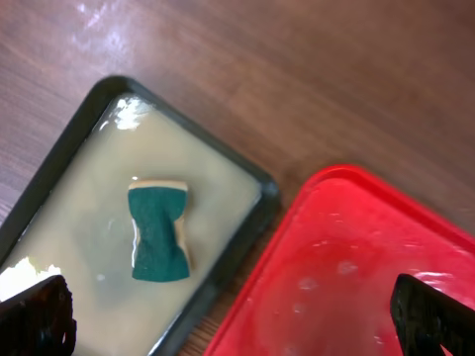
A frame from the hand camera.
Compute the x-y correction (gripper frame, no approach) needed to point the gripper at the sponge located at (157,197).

Move the gripper 66 mm to the left and 69 mm down.

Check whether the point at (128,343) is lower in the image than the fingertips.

Yes.

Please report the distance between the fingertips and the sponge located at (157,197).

That's about 203 mm.

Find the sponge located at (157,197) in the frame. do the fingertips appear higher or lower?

The fingertips are lower in the frame.

